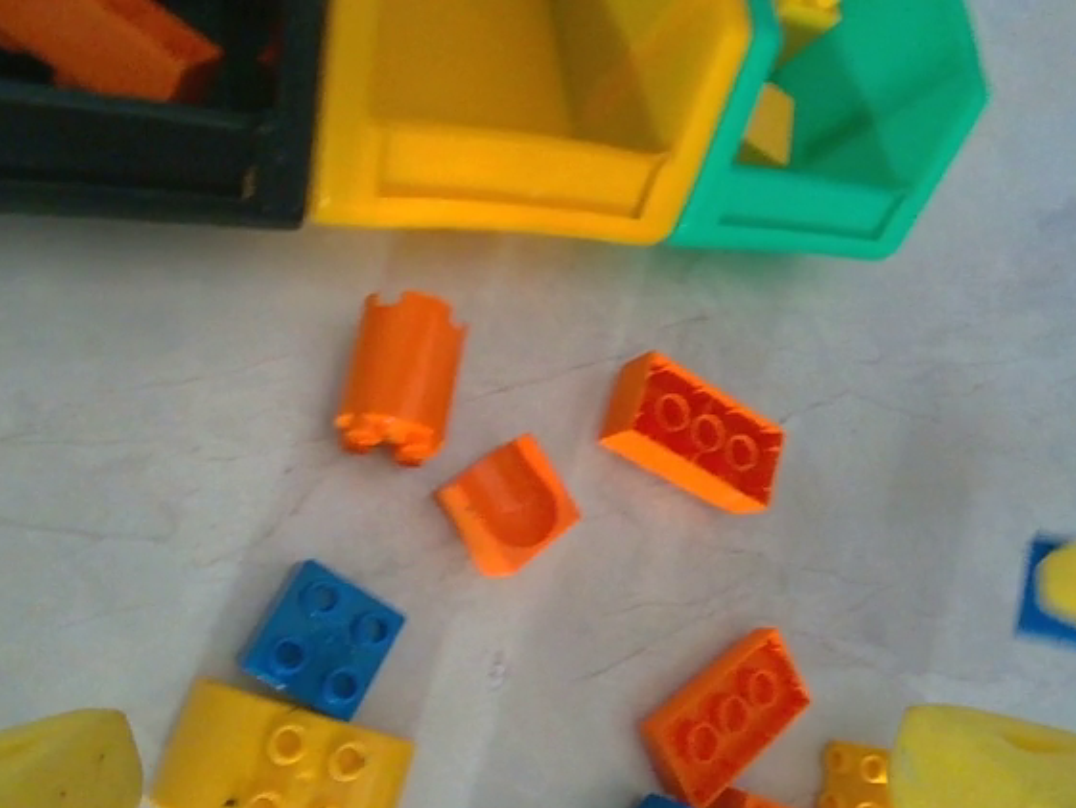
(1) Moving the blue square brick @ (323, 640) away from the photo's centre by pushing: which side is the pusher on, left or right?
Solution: Right.
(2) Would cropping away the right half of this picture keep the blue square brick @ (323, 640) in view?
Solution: Yes.
